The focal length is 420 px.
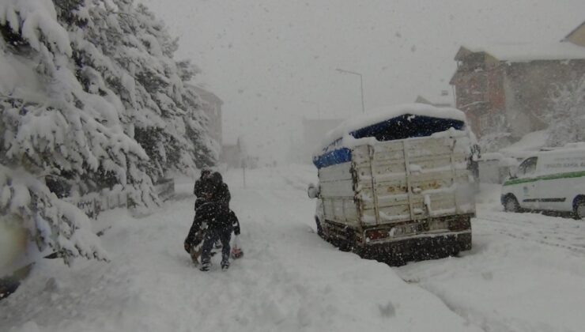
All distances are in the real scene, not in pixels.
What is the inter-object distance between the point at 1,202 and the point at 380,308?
419cm

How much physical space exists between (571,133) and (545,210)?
1642 centimetres

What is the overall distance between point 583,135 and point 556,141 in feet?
5.36

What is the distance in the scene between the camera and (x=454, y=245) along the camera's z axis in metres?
7.49

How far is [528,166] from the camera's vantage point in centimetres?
1359

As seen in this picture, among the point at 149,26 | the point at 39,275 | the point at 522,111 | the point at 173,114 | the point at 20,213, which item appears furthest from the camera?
the point at 522,111

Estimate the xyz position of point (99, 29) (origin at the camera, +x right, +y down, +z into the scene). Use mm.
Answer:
(-4455, -3143, 9703)

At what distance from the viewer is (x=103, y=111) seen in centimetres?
600

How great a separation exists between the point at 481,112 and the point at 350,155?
34409 millimetres

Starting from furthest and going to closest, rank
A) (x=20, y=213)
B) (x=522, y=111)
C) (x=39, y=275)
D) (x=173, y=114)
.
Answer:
(x=522, y=111)
(x=173, y=114)
(x=39, y=275)
(x=20, y=213)

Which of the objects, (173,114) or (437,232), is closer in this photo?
(437,232)

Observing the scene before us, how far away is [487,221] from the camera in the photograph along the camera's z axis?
12086mm

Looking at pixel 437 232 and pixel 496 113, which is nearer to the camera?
pixel 437 232

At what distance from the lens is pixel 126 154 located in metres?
8.38

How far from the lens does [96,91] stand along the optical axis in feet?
24.6

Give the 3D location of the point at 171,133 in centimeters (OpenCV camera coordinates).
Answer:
(-417, -111, 1456)

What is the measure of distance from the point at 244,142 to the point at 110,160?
31.0 m

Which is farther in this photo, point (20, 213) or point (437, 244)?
point (437, 244)

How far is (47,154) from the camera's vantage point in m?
5.18

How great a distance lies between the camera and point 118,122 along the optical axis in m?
5.98

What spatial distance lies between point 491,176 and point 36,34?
22.4 m

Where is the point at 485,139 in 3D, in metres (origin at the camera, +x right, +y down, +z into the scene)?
(15.38, -2.11, 33.50)

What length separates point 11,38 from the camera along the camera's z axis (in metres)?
5.35
